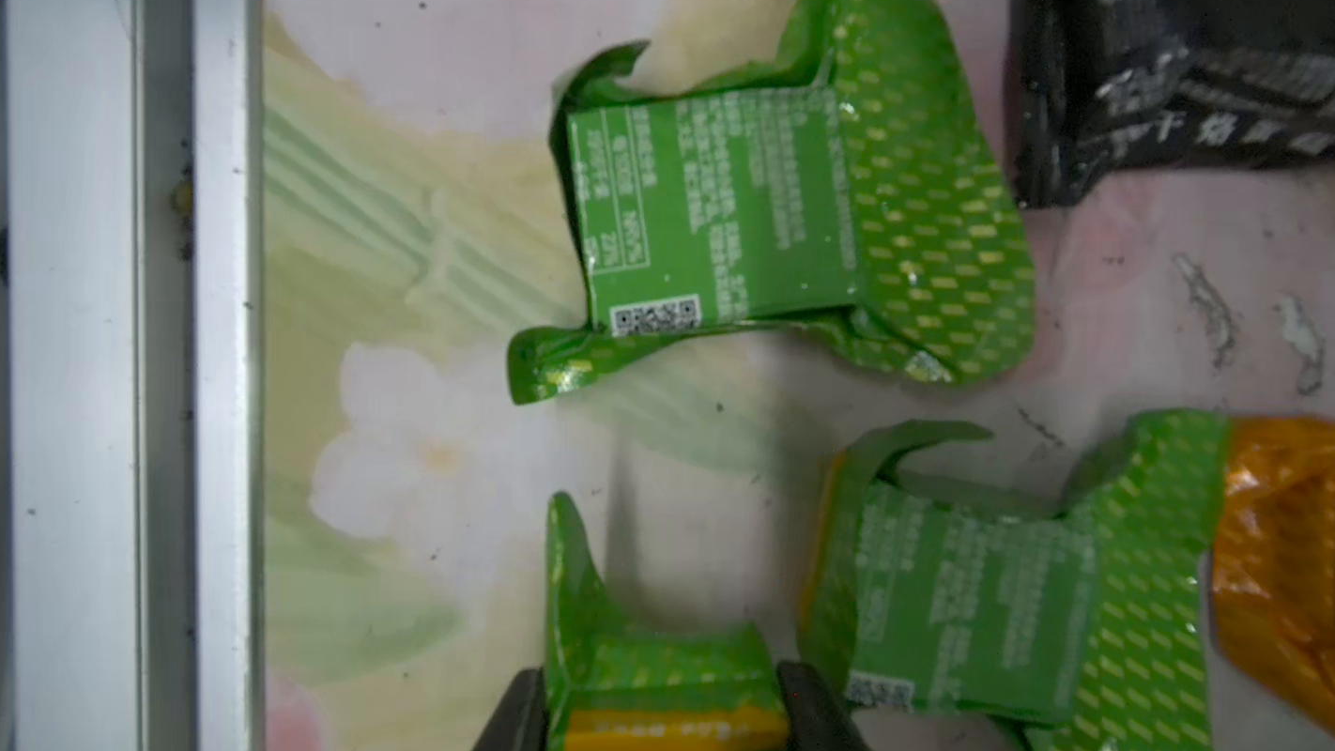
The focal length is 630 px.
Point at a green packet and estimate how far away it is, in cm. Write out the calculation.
Location: (801, 195)
Edge pixels: (564, 185), (998, 166)
Apparent size = sqrt((998 - 564)^2 + (185 - 166)^2) = 434 px
Physical size ≈ 6.8 cm
Depth = focal length * physical size / apparent size = 630 * 6.8 / 434 = 9.9 cm
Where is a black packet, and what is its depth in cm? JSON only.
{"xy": [1239, 31], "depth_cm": 9.2}
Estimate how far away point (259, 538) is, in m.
0.111
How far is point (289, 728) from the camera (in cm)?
11.0
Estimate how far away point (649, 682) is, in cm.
7.4
